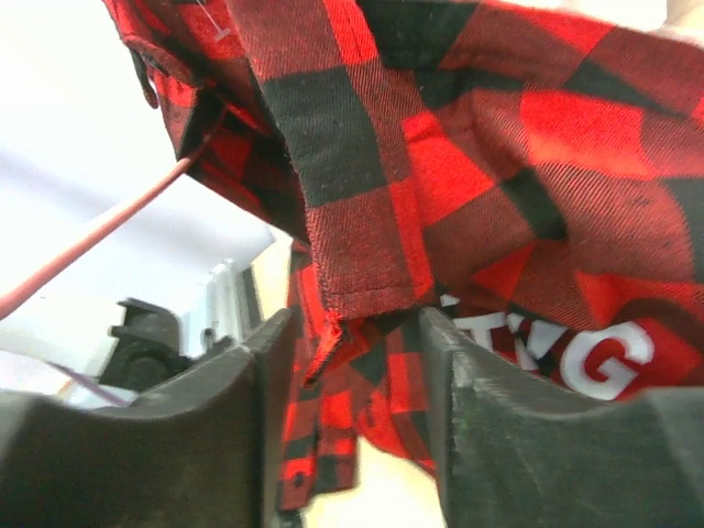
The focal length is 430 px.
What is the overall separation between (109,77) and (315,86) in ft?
1.810

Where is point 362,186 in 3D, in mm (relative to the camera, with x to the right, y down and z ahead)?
(1, -27, 138)

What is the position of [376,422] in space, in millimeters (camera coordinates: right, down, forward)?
(10, 90, 255)

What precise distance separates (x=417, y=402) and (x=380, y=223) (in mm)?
129

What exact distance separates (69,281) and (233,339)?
313 mm

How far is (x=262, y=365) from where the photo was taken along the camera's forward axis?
0.108 metres

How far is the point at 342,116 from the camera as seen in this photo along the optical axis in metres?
0.136

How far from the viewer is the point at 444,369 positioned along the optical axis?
117 mm

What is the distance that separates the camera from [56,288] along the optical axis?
0.672m

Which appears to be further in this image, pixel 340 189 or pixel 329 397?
pixel 329 397

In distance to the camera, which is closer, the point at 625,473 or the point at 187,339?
the point at 625,473

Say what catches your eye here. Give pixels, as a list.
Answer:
- shirt (495, 165)

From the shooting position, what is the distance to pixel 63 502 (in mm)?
43

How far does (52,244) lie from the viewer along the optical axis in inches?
24.98

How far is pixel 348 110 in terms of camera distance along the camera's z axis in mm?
136

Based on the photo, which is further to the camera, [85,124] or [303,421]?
[85,124]

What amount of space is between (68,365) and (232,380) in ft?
1.315

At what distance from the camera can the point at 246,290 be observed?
0.650 m
